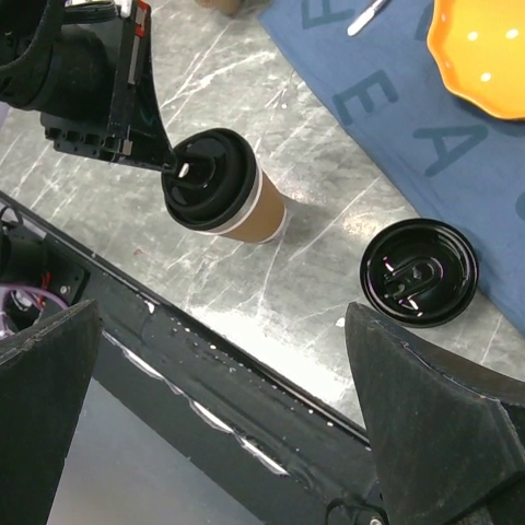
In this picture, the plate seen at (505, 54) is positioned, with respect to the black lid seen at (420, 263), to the right.
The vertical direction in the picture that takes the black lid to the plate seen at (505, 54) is up.
